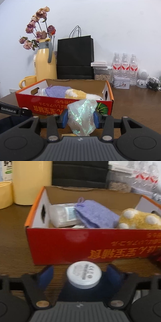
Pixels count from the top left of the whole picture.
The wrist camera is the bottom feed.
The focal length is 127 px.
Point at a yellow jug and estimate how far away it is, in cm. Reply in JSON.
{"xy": [32, 164], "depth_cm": 31.3}
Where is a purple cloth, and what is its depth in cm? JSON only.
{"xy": [96, 215], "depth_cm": 27.0}
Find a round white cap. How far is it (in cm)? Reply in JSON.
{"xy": [83, 274], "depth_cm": 14.4}
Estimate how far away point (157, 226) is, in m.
0.20
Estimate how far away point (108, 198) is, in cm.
37.8
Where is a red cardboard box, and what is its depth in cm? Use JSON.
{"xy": [98, 241], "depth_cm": 17.4}
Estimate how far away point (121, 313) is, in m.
0.05
